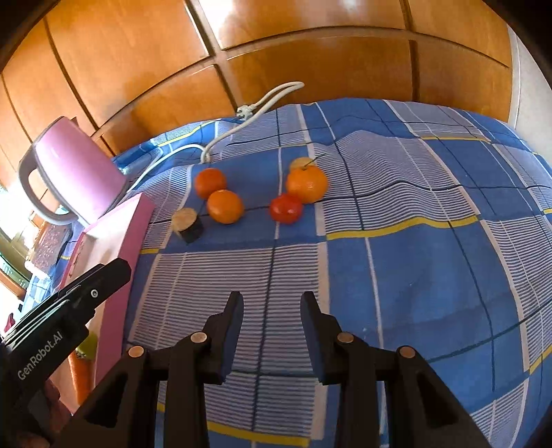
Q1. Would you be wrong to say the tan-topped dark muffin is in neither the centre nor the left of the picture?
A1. Yes

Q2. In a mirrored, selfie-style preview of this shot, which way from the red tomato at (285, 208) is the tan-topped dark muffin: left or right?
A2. Right

